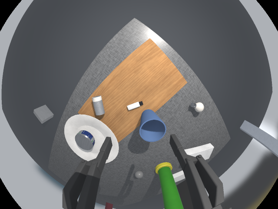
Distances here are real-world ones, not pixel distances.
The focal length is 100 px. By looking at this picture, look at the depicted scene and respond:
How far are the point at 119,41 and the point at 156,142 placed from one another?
1.328 feet

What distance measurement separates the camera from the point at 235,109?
1.324 metres

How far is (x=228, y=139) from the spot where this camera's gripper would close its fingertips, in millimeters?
670

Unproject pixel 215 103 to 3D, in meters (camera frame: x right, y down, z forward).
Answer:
(1.268, -0.018, 1.268)

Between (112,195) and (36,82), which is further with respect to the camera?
(36,82)

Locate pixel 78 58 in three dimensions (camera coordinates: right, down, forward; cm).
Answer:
(-80.5, -61.9, 103.2)

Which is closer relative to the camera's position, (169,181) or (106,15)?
(169,181)

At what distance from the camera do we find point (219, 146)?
16.62 inches

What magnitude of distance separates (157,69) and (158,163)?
420mm

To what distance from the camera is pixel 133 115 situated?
34.4cm

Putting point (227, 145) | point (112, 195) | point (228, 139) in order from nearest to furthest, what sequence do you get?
point (228, 139) → point (112, 195) → point (227, 145)

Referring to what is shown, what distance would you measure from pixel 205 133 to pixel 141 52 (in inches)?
17.86

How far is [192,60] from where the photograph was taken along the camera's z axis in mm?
1089

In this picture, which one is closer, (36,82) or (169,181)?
(169,181)

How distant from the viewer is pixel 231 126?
1.435 meters

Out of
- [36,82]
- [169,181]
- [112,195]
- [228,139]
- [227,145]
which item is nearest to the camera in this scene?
[169,181]

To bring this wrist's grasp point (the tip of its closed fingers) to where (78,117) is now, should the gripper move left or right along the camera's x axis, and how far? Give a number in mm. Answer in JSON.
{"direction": "left", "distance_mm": 234}

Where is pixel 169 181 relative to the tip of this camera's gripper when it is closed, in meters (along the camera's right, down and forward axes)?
(0.125, 0.265, 0.158)

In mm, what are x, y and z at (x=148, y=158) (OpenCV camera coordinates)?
(43, 252, 405)

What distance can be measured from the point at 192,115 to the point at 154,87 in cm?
19.9

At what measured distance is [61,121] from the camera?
1.126 ft

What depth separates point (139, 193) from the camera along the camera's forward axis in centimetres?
52.0

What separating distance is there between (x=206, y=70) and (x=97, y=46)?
1535 mm

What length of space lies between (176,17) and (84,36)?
1.310 metres

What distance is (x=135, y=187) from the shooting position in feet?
1.588

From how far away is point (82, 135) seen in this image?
1.048 ft

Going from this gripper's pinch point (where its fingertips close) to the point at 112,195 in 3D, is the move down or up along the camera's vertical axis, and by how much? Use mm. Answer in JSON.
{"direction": "down", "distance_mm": 672}
